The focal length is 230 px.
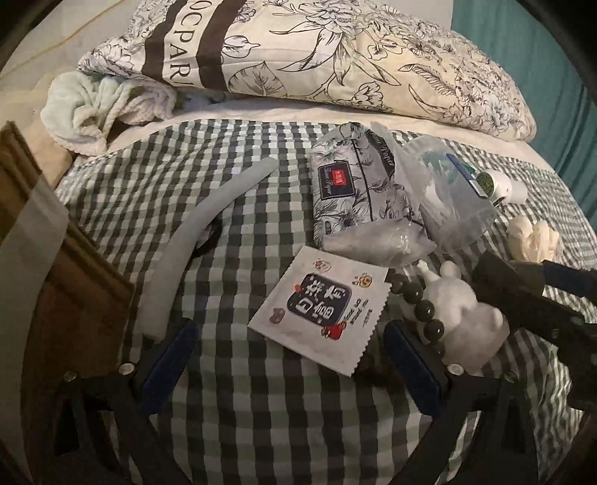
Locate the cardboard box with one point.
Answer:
(56, 284)

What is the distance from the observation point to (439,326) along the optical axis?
0.095m

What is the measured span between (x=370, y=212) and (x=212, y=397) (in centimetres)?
14.7

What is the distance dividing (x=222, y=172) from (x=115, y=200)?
0.133m

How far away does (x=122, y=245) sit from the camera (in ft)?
0.553

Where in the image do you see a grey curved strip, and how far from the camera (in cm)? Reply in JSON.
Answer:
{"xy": [194, 231], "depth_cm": 16.2}

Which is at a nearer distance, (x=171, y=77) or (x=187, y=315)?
(x=187, y=315)

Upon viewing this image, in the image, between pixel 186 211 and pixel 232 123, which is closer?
pixel 186 211

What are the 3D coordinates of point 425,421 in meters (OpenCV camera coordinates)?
(0.076, 0.094, 0.087)

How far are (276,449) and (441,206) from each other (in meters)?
0.191

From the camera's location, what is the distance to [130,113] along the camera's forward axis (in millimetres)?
307

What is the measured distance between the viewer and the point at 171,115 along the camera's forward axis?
341 millimetres

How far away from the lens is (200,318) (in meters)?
0.129

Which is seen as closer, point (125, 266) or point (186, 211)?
point (125, 266)

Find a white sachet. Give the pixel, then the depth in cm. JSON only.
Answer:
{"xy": [321, 313], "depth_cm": 11.4}

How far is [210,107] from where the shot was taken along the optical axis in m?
0.347

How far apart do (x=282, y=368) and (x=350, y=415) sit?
45 mm

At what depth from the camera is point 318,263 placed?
140 mm

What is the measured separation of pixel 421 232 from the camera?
0.119 metres

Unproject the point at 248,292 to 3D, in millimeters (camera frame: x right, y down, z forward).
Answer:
(-26, 23, 139)

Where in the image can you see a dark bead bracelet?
[422, 306]

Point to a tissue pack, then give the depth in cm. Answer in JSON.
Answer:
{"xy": [351, 187], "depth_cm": 15.7}
